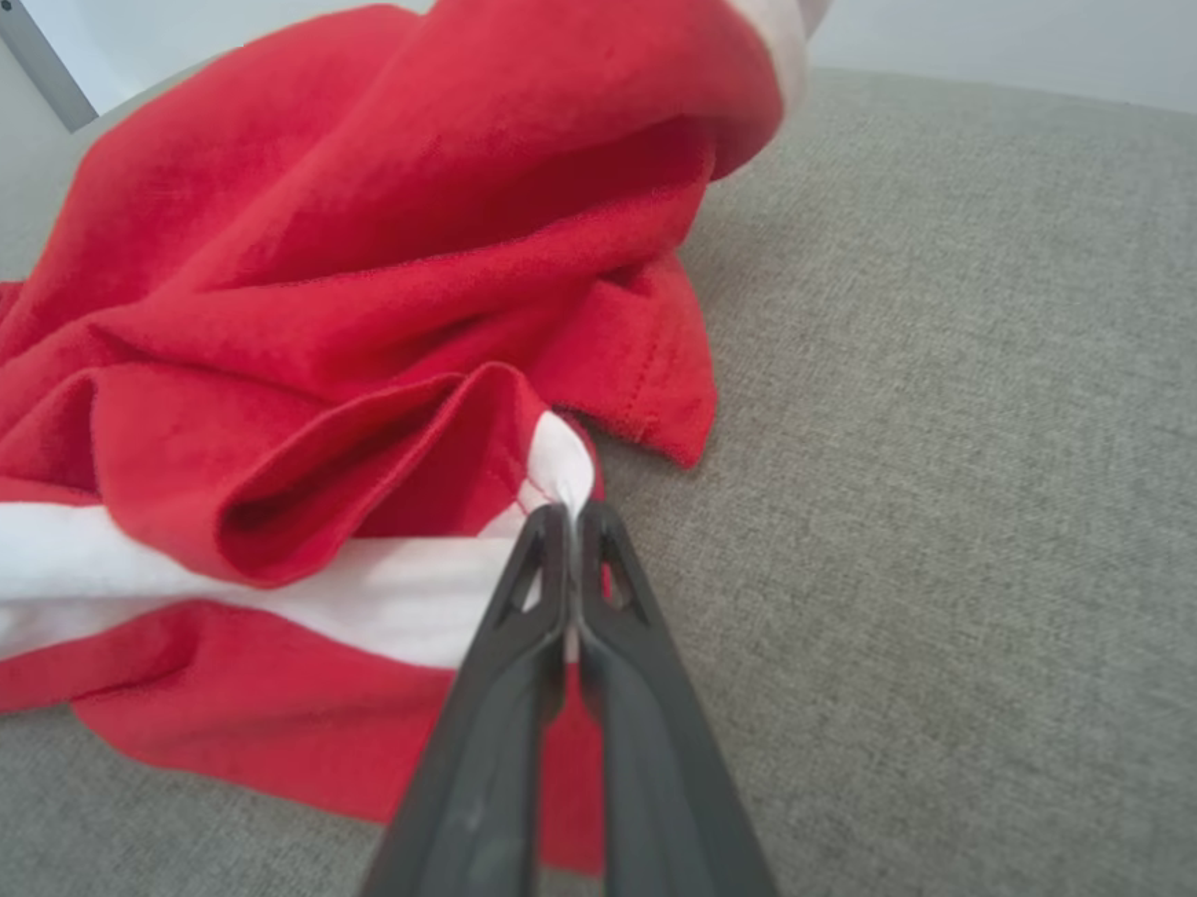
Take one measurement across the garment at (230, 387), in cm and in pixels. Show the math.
Physical span ~ 14.7 cm
Endpoints: (158, 764), (301, 24)
Span in the image = sqrt((301 - 158)**2 + (764 - 24)**2) = 754 px
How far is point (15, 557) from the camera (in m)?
0.109
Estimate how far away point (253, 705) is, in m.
0.115
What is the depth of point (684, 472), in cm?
13.6
